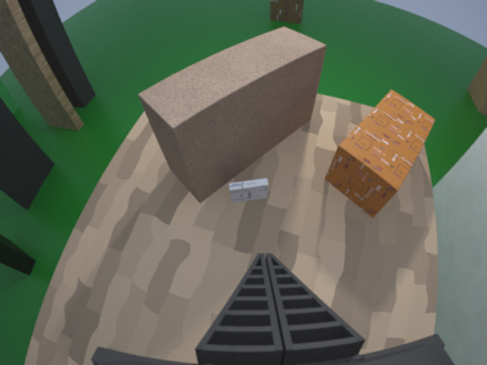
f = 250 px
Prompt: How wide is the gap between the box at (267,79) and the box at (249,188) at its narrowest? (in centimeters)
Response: Around 2.1 cm

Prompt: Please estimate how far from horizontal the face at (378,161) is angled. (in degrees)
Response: Around 0°

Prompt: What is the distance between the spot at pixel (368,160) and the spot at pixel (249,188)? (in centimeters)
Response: Around 16.4 cm

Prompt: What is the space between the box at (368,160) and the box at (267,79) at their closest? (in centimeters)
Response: Around 9.6 cm

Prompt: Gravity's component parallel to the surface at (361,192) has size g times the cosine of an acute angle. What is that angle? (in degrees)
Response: Around 0°

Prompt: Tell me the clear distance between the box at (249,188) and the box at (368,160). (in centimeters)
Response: Around 9.6 cm

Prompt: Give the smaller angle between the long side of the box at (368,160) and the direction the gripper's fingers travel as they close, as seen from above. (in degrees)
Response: Around 45°

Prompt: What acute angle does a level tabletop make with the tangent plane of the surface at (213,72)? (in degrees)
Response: Around 0°

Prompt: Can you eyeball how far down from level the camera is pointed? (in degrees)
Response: Around 58°

